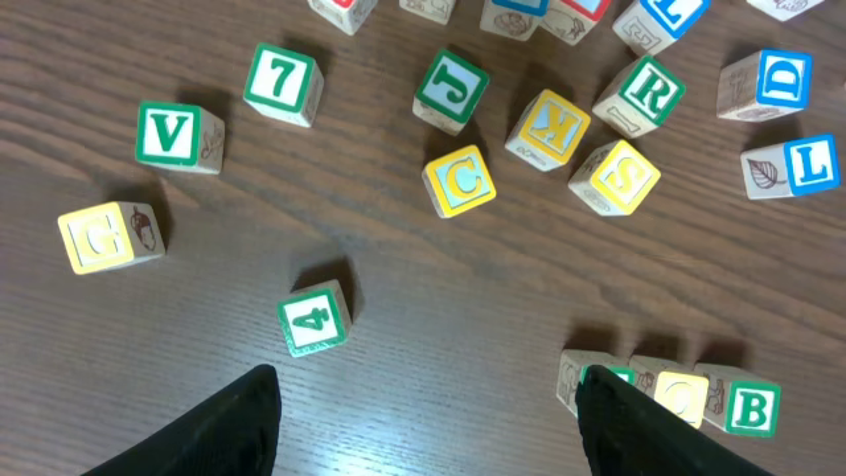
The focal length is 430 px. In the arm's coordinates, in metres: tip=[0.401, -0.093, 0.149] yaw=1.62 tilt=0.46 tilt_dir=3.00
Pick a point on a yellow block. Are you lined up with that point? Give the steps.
Yellow block: at (93, 226)
Where the gripper would land: (397, 294)
Gap right in the picture ≈ -0.151 m
Gap up in the picture ≈ 0.036 m
Picture right, in the arm's axes = (cos(yaw), sin(yaw)) = (cos(1.62), sin(1.62)) = (-0.049, 0.999)
Picture up, in the arm's axes = (-sin(yaw), cos(yaw)) = (-0.999, -0.049)
Move = gap right × picture right + gap up × picture up = -0.151 × (-0.049, 0.999) + 0.036 × (-0.999, -0.049) = (-0.029, -0.153) m
New position = tip + move = (0.401, -0.093) + (-0.029, -0.153) = (0.372, -0.246) m
Distance to move = √((-0.029)² + (-0.153)²) = 0.156 m
Lined up (within 0.02 m)? 0.156 ≥ 0.02, so no
